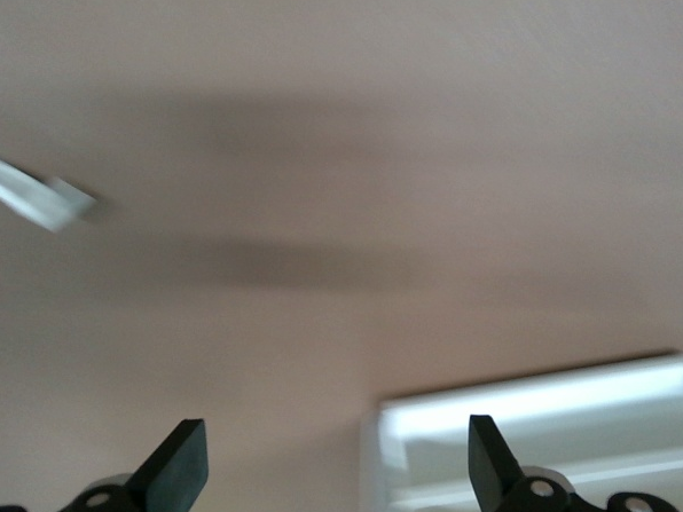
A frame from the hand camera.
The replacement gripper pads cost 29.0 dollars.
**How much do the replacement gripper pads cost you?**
29.0 dollars

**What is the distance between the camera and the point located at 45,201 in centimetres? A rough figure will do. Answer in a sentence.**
Looking through the camera, the point located at 45,201 is about 29 centimetres away.

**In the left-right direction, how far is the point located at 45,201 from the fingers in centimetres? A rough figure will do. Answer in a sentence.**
The left/right gap between the gripper fingers and the point located at 45,201 measures 20 centimetres to the left.

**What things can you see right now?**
Two dark gripper fingers, a shiny whitish rectangular object, a small pale object and a plain brownish surface.

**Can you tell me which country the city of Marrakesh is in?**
Marrakesh is in Morocco.

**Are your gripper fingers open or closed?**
My gripper fingers are open, with a wide gap between them.

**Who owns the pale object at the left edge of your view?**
I can't tell who owns it from a photo.

